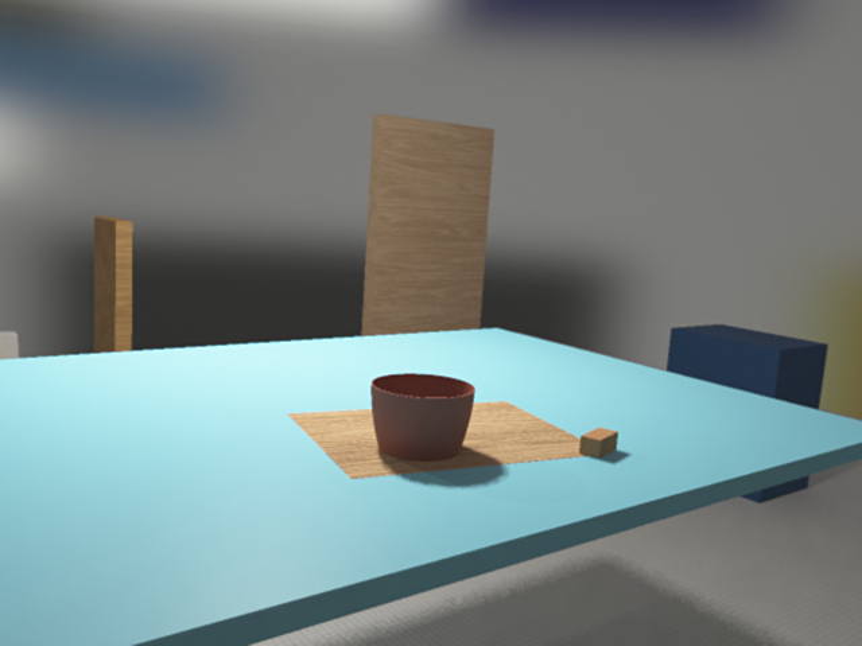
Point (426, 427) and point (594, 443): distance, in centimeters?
25 cm.
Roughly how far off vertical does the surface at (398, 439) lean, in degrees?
13 degrees.
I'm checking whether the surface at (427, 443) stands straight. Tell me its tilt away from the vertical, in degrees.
13 degrees.
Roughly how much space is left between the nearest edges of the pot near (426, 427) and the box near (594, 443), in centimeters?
16 cm.
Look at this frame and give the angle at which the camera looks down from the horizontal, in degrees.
9 degrees.
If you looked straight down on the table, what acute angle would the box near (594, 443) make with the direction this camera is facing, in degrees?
35 degrees.
